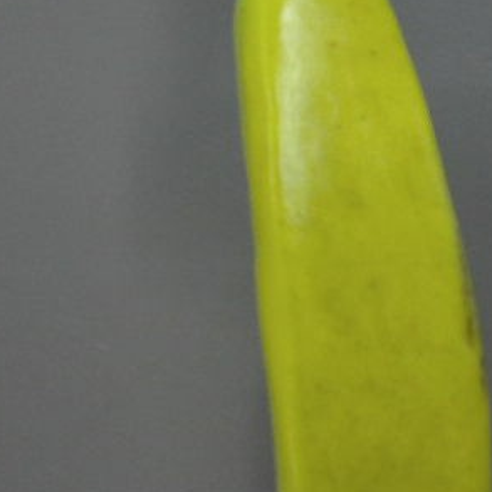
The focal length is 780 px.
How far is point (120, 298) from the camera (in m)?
0.38
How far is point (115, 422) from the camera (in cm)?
36.9
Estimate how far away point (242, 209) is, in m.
0.37
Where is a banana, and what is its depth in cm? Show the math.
Pixel: (373, 353)
Opposite edges: (256, 261), (460, 242)
Span in pixels = √((460 − 256)² + (261 − 242)²) = 205 px
Real span ≈ 3.4 cm
Distance = focal length × real span / span in pixels = 780 × 3.4 / 205 = 12.9 cm
